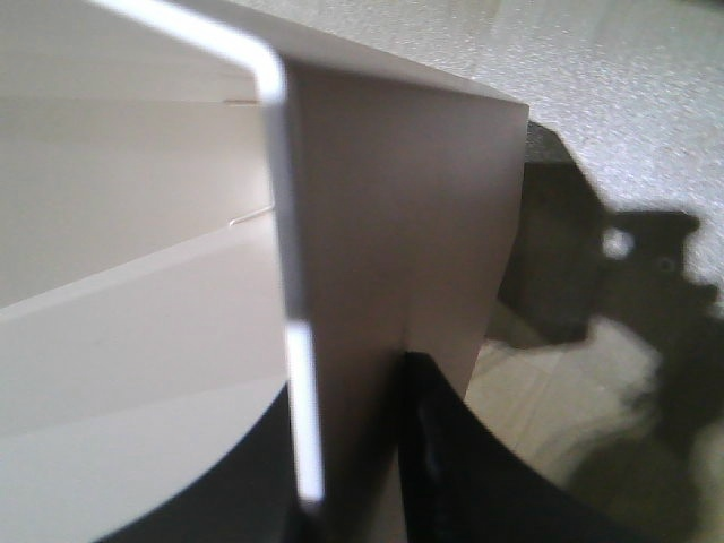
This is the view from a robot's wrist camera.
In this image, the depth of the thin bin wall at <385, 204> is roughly 11.2 centimetres.
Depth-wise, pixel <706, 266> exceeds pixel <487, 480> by 50.8 centimetres.
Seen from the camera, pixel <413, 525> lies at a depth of 9.5 centimetres.
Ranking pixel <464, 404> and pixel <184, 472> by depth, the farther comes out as pixel <184, 472>.
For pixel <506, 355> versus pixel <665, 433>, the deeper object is pixel <506, 355>.
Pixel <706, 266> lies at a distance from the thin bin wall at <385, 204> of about 58.2 centimetres.
